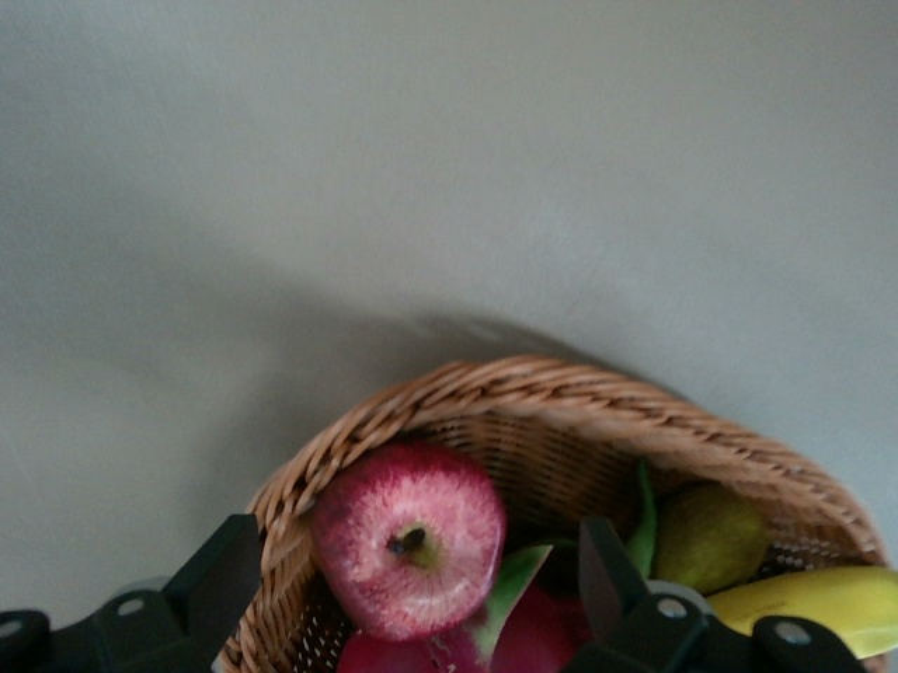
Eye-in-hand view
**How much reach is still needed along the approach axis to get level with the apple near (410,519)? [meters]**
roughly 0.025 m

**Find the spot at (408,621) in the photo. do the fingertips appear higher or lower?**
higher

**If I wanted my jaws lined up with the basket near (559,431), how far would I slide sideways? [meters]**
0.065 m right

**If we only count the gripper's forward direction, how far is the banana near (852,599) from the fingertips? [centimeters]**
roughly 7.0 cm

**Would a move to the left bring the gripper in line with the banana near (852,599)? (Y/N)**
N

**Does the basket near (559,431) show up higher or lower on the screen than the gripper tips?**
higher

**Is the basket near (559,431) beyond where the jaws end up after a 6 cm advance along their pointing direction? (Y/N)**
Y

